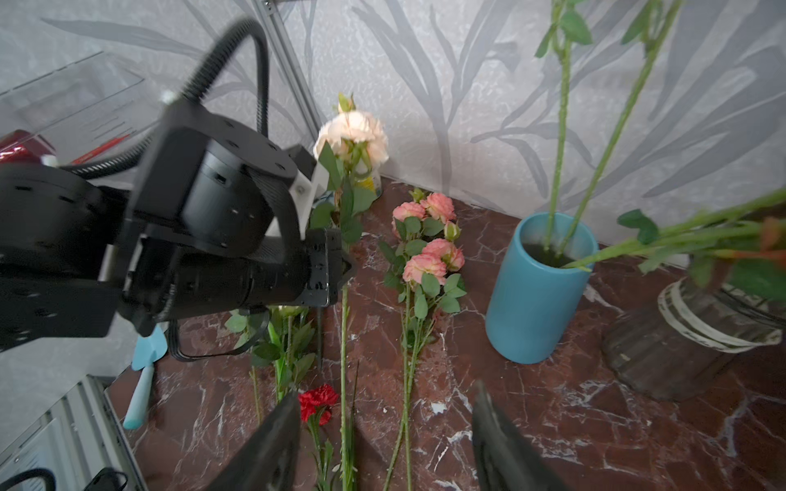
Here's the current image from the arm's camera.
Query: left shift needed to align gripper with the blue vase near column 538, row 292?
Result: No
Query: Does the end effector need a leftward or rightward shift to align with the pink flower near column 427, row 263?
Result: Right, that's it.
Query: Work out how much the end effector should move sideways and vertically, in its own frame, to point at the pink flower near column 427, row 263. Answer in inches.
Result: Move the gripper 2.8 in right and 5.6 in down.
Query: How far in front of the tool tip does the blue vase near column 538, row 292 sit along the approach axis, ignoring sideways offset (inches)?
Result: I'd say 6.4 in.
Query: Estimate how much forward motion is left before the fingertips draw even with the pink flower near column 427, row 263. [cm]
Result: About 34.4 cm along the axis.
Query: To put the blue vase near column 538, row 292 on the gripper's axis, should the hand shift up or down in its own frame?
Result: To aim directly at the blue vase near column 538, row 292, the end effector must shift, in its own frame, down.
